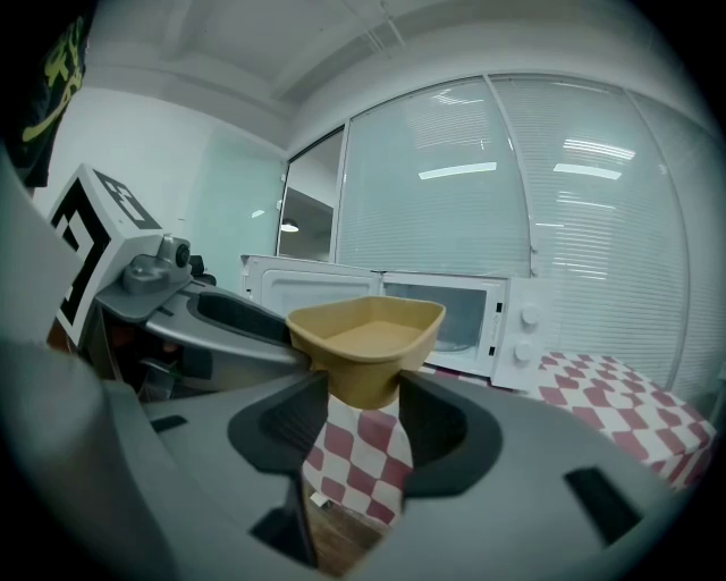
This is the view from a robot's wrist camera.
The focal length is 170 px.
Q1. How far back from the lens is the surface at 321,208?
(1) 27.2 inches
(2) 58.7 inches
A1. (2) 58.7 inches

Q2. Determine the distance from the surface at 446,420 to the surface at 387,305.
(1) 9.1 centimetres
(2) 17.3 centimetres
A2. (2) 17.3 centimetres

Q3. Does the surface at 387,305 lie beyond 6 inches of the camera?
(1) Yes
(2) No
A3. (1) Yes

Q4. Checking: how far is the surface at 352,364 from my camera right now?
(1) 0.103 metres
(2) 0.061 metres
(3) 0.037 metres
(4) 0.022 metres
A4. (1) 0.103 metres

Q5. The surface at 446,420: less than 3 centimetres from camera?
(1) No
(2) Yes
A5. (1) No

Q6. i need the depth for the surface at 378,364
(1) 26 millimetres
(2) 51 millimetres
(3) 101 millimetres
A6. (3) 101 millimetres

